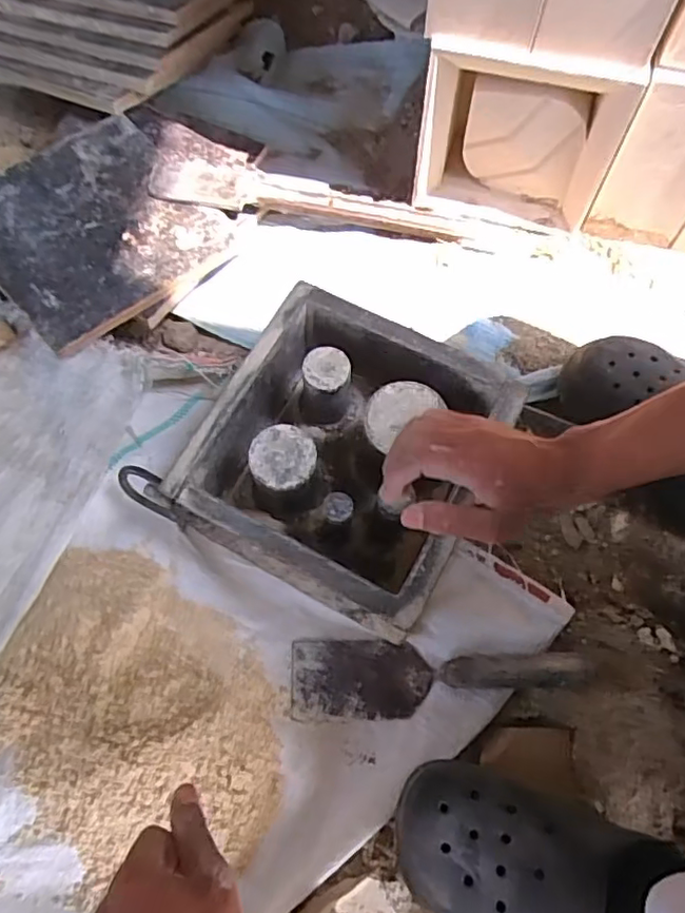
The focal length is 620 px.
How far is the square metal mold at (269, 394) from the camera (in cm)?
57.2
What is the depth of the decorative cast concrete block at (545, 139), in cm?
67.5
